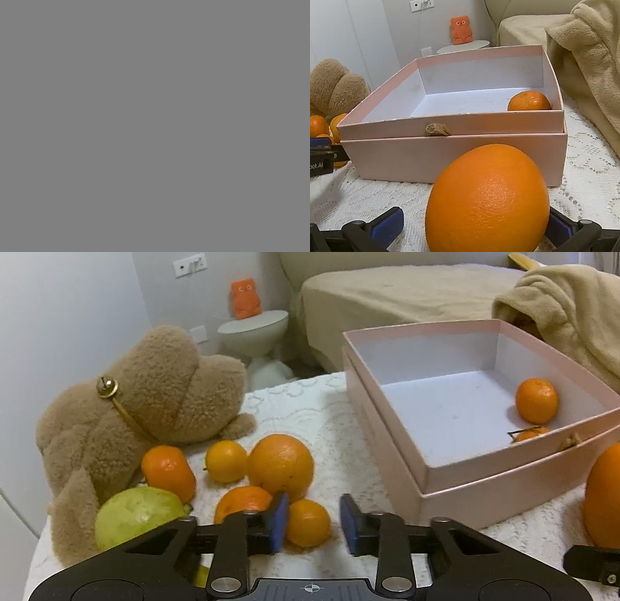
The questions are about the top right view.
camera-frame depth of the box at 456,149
About 150 millimeters.
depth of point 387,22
About 1488 millimeters.
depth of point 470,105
About 311 millimeters.
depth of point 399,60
About 1663 millimeters.
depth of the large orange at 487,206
About 86 millimeters.
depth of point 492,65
About 336 millimeters.
